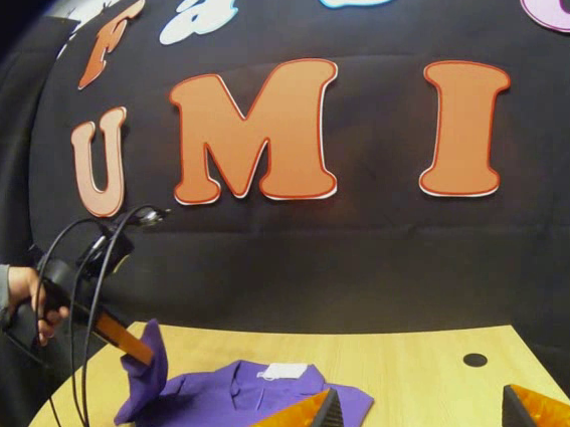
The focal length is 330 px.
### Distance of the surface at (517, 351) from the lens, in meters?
Close to 0.510 m.

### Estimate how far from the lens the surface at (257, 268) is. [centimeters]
It's 72.7 cm away.

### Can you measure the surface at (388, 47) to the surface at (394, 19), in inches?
About 3.0 in apart.

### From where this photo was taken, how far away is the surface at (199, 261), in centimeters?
The camera is 76.2 cm from the surface at (199, 261).

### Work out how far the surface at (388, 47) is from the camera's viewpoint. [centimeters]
Depth: 50.3 cm.

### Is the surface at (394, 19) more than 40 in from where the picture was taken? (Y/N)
N.

